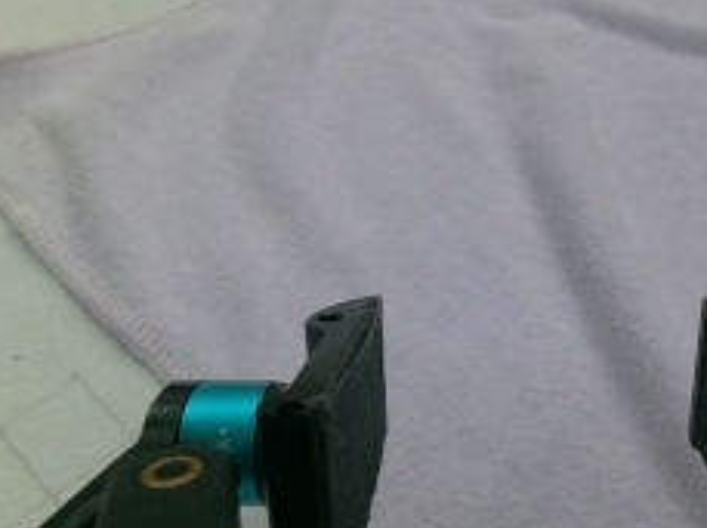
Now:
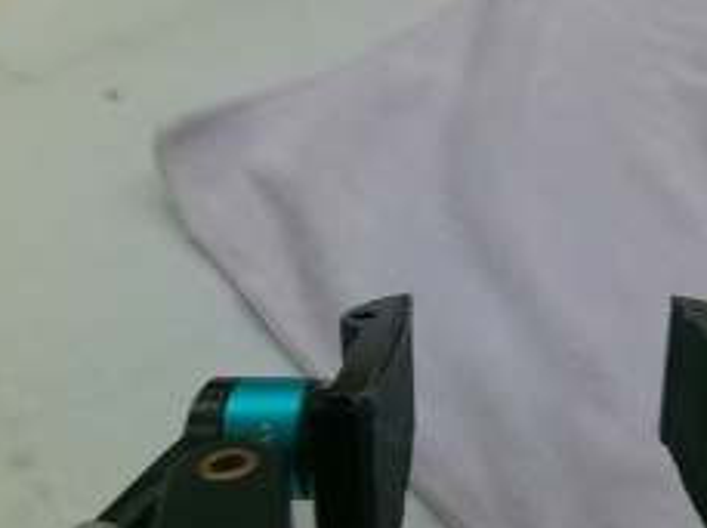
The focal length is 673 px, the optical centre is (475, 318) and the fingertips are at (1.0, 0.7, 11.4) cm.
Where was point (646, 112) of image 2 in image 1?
[439, 51]
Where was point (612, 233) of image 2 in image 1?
[390, 154]
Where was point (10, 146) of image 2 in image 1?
out of view
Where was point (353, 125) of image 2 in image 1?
[145, 71]
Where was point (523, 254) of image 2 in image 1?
[298, 175]
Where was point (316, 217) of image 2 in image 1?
[93, 151]
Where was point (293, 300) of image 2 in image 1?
[61, 224]
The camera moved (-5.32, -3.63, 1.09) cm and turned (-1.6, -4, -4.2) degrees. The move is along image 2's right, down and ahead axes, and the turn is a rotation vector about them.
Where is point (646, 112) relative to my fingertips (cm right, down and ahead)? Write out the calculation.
Same point in image 1: (439, 51)
Lens distortion: small
Corrected for the turn = (439, 51) rotated by (1.6, 4, 4.2) degrees = (506, 29)
Parallax in x = 506 − 646 = -140 px
Pixels from centre = 506 − 475 = 31 px
Depth = (focal length × move right − pixels from centre × move ahead) ÷ parallax = (673 × (-5.32) − 31 × 1.09) ÷ (-140) = (-3580.36 − 33.79) ÷ (-140) = -3614.15 ÷ (-140) = 25.8 cm
Right of the camera = (x − centre x) × depth ÷ focal length = (646 − 475) × 25.8 ÷ 673 = 6.6 cm
Down from the camera = (y − centre y) × depth ÷ focal length = (112 − 318) × 25.8 ÷ 673 = -7.9 cm
From the fingertips = (right, down, depth) − fingertips = (6.6, -7.9, 25.8) − (1.0, 0.7, 11.4) = (5.6, -8.6, 14.4) cm
Between the fingers? no
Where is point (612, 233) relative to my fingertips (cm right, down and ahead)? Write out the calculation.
Same point in image 1: (390, 154)
Lens distortion: small
Corrected for the turn = (390, 154) rotated by (1.6, 4, 4.2) degrees = (450, 131)
Parallax in x = 450 − 612 = -162 px
Pixels from centre = 450 − 475 = -25 px
Depth = (focal length × move right − pixels from centre × move ahead) ÷ parallax = (673 × (-5.32) − (-25) × 1.09) ÷ (-162) = (-3580.36 − (-27.25)) ÷ (-162) = -3553.11 ÷ (-162) = 21.9 cm
Right of the camera = (x − centre x) × depth ÷ focal length = (612 − 475) × 21.9 ÷ 673 = 4.5 cm
Down from the camera = (y − centre y) × depth ÷ focal length = (233 − 318) × 21.9 ÷ 673 = -2.8 cm
From the fingertips = (right, down, depth) − fingertips = (4.5, -2.8, 21.9) − (1.0, 0.7, 11.4) = (3.5, -3.5, 10.5) cm
Between the fingers? no
